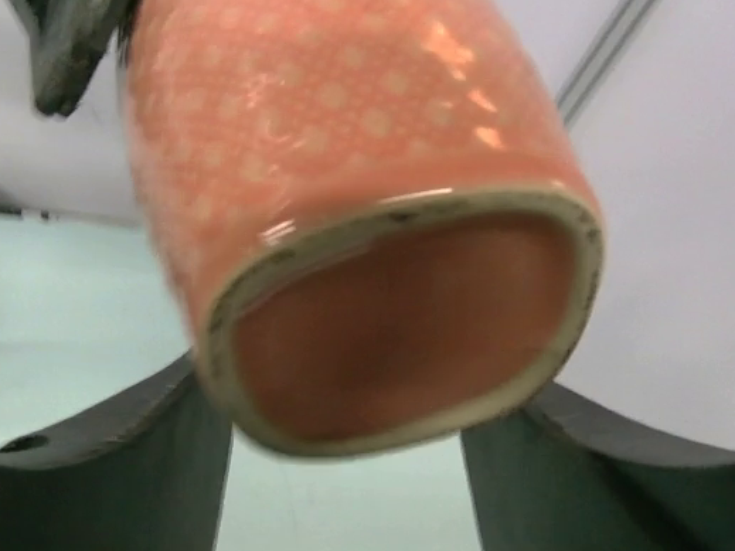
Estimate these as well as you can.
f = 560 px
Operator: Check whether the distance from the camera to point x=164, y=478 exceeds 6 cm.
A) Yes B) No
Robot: A) Yes
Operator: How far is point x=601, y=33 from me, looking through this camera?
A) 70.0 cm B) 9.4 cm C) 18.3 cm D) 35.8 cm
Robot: A) 70.0 cm
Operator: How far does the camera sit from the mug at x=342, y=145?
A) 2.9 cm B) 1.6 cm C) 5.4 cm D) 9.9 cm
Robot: C) 5.4 cm
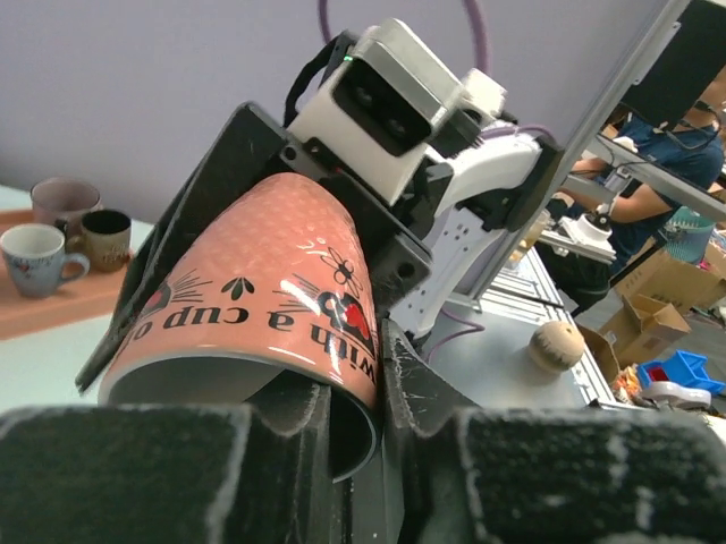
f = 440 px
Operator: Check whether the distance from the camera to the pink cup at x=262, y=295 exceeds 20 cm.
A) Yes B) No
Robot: B) No
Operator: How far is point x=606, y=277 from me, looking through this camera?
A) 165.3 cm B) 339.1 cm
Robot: A) 165.3 cm
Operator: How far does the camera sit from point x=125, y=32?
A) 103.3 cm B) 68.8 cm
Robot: B) 68.8 cm
